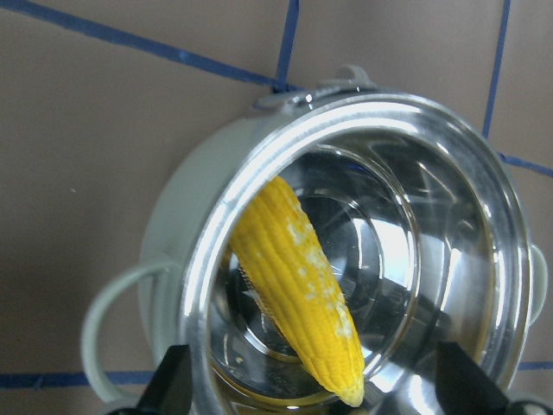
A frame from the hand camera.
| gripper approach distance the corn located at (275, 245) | 3.8in |
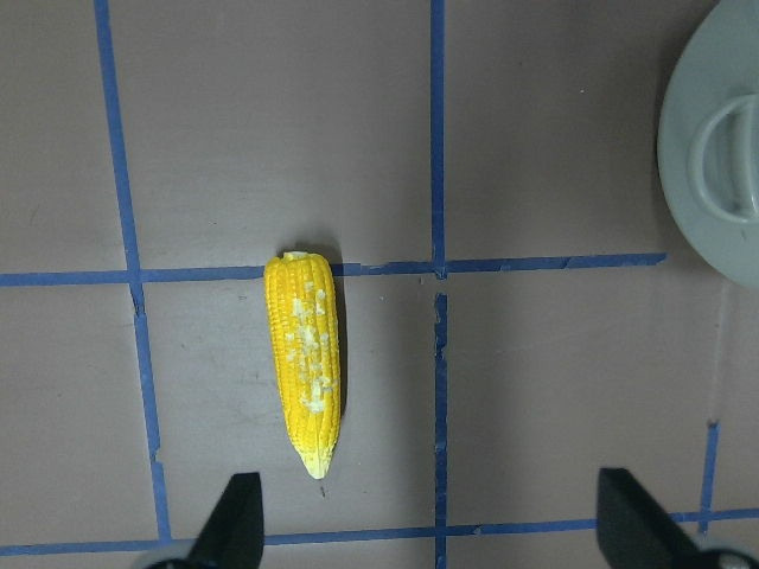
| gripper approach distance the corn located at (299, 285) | 9.1in |
